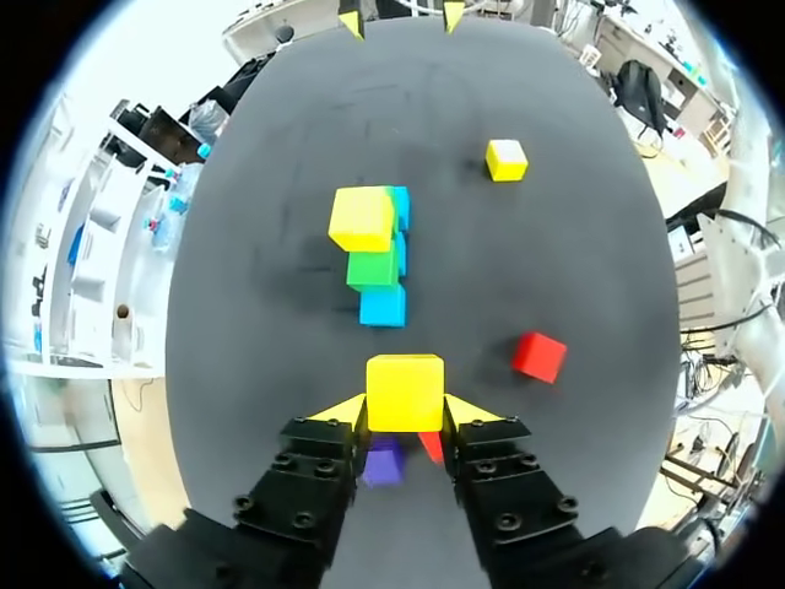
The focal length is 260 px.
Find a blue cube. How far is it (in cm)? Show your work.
Position in the image: (383, 306)
Endpoints: (359, 306), (405, 306)
Apparent size = 405 - 359 = 46 px
Actual size: about 3.4 cm
Distance = focal length * actual size / apparent size = 260 * 3.4 / 46 = 19.2 cm
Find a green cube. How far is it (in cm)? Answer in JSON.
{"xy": [372, 270], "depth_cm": 16.2}
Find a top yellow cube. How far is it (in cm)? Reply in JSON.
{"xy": [505, 158], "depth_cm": 19.6}
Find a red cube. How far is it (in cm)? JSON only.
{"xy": [537, 358], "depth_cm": 16.9}
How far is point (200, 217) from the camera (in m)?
0.28
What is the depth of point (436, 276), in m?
0.22
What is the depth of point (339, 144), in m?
0.26
